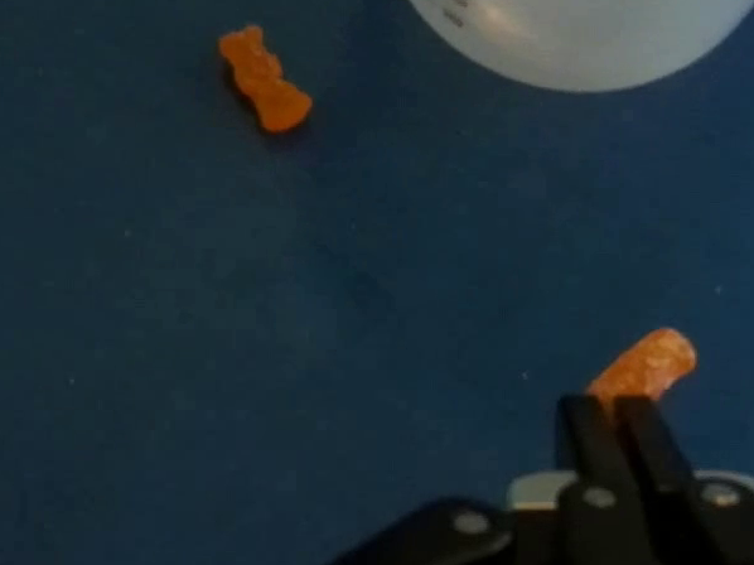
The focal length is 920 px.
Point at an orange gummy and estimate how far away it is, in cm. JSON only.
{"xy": [283, 104], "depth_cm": 23.5}
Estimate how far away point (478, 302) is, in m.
0.233
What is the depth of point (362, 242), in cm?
23.3
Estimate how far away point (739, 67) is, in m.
0.256
